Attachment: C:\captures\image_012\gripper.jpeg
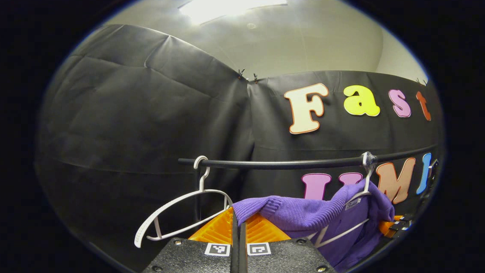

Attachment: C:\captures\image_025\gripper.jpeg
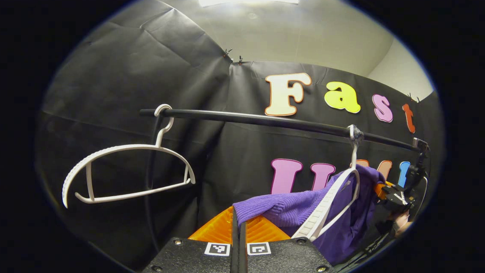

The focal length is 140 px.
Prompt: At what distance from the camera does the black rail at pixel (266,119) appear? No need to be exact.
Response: approximately 20 centimeters

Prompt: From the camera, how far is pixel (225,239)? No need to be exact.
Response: approximately 7 centimeters

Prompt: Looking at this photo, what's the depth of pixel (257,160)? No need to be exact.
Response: approximately 64 centimeters

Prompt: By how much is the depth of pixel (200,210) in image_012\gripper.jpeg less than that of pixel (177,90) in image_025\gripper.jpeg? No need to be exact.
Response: 18 centimeters

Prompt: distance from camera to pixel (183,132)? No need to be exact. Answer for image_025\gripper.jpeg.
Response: approximately 49 centimeters

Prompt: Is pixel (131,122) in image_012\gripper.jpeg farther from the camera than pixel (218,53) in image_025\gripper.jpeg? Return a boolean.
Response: false

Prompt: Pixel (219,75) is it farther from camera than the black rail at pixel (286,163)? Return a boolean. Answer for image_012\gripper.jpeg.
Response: true

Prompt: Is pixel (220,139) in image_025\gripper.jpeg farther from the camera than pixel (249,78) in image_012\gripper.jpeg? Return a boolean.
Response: false

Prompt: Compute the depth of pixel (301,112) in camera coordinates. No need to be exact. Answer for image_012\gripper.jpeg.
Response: approximately 69 centimeters

